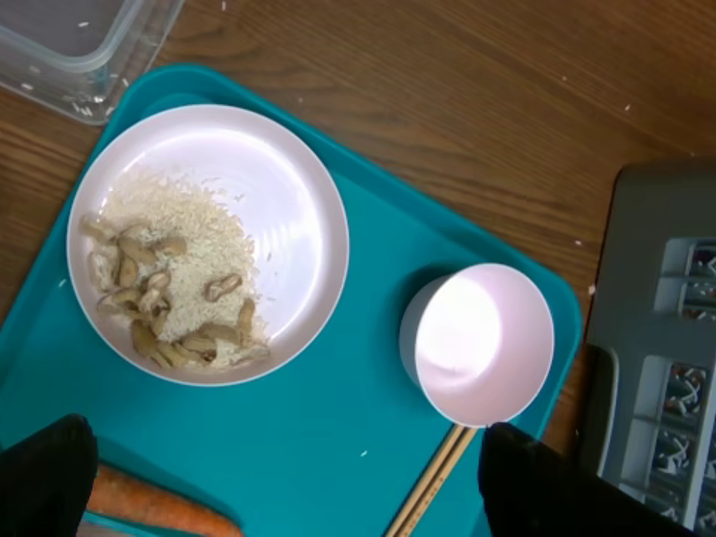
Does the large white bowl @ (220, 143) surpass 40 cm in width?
nope
